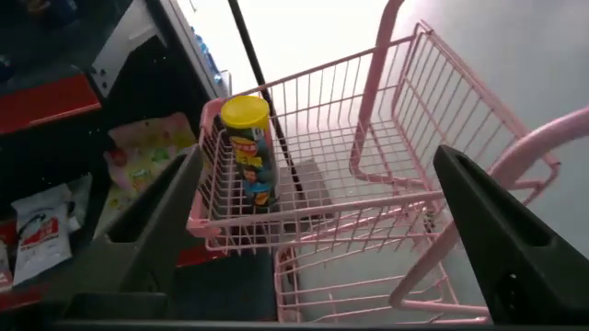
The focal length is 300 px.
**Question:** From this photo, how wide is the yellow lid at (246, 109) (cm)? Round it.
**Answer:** 7 centimetres

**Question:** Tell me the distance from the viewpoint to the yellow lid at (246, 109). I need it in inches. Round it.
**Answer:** 17 inches

